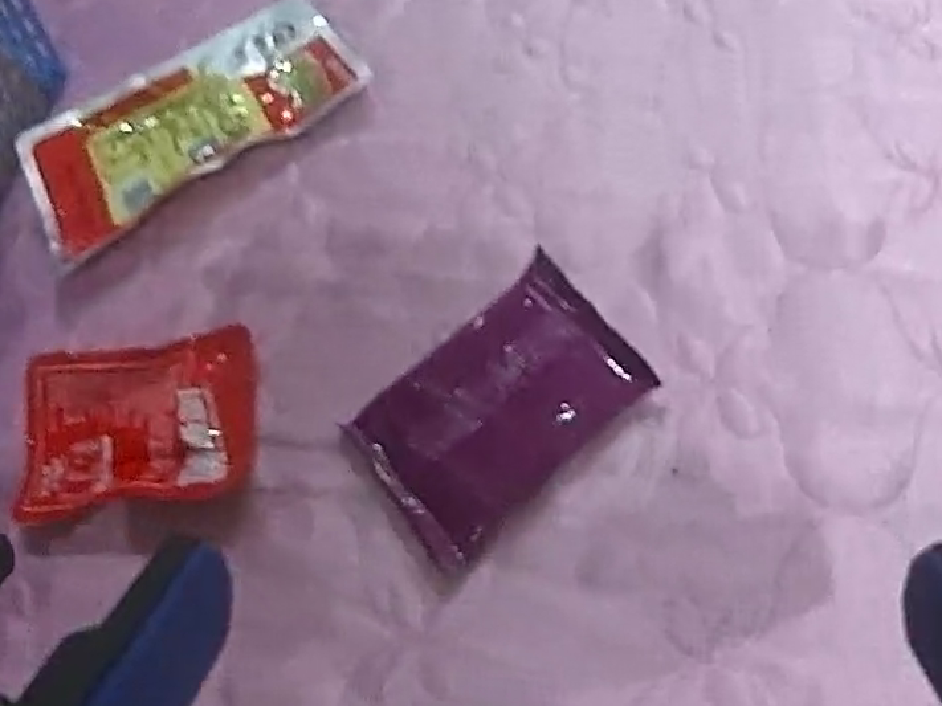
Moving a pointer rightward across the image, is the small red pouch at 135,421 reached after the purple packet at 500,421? No
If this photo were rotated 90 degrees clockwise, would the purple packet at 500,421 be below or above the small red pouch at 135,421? Below
